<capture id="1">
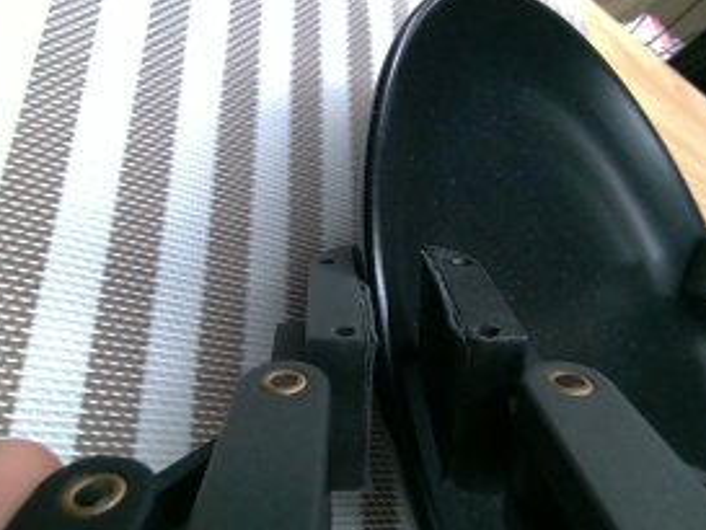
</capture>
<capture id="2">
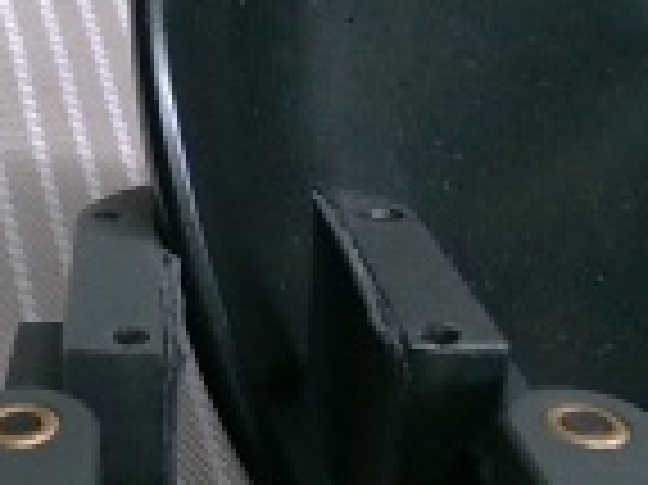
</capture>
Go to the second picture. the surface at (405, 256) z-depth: 9.3cm.
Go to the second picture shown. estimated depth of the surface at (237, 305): 9.7cm.
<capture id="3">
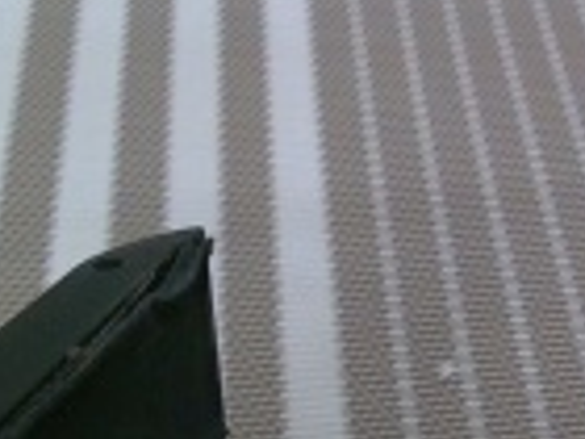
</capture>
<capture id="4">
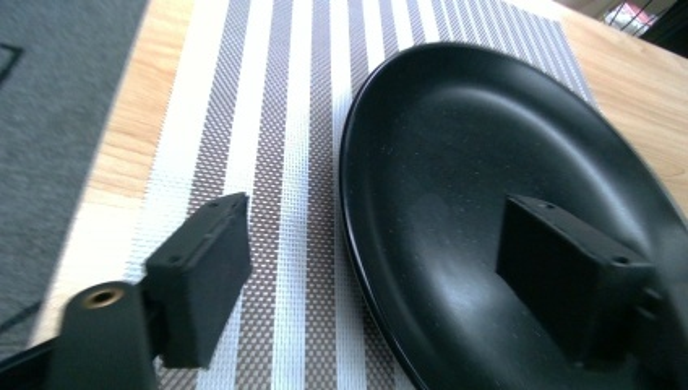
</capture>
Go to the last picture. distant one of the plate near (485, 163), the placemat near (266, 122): The plate.
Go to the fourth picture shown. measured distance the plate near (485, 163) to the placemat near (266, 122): 11.9cm.
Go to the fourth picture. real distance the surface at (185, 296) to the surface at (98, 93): 95.2cm.
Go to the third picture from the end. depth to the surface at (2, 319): 20.3cm.
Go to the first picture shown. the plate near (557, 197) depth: 21.4cm.
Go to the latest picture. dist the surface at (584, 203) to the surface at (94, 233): 24.4cm.
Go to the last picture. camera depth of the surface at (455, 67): 19.7cm.
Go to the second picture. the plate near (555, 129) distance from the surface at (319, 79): 5.8cm.
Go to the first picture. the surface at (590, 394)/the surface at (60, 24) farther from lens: The surface at (60, 24).
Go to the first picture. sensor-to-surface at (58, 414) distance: 10.5cm.
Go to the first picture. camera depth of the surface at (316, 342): 7.8cm.
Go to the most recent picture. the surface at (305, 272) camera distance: 13.5cm.
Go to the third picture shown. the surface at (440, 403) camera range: 17.9cm.
